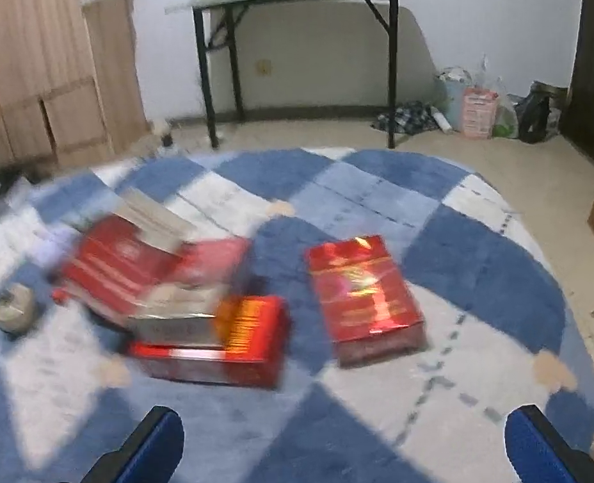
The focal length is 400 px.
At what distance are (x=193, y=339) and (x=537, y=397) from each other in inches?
8.73

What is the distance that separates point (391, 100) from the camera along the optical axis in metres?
1.580

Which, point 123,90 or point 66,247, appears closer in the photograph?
point 66,247

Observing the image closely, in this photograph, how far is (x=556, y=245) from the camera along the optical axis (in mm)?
1092

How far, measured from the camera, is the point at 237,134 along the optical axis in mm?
1997

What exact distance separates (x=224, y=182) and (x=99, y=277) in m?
0.233

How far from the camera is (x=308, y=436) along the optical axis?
20.9cm

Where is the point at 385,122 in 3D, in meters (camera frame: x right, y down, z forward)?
(0.421, -0.597, 1.877)

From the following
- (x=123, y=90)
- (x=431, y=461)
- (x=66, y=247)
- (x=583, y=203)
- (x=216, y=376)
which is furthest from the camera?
(x=123, y=90)

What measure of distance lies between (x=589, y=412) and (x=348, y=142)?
1.707 m

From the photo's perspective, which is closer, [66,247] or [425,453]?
[425,453]

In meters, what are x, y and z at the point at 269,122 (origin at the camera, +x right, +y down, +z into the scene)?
(-0.155, -0.648, 2.097)

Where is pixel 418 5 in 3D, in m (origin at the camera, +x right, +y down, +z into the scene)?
(0.561, -1.214, 1.693)

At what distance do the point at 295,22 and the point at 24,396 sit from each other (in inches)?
78.96

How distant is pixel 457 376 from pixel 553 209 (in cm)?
135.2

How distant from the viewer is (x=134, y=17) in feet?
6.116

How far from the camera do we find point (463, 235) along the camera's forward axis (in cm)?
33.6

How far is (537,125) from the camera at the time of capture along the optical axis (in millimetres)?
1738

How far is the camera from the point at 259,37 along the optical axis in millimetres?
1891

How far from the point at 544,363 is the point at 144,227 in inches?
11.72

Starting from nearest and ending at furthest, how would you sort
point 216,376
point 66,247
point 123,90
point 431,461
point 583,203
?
point 431,461 < point 216,376 < point 66,247 < point 583,203 < point 123,90

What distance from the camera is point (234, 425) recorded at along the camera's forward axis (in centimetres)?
22.1

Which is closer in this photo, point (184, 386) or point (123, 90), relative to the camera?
point (184, 386)
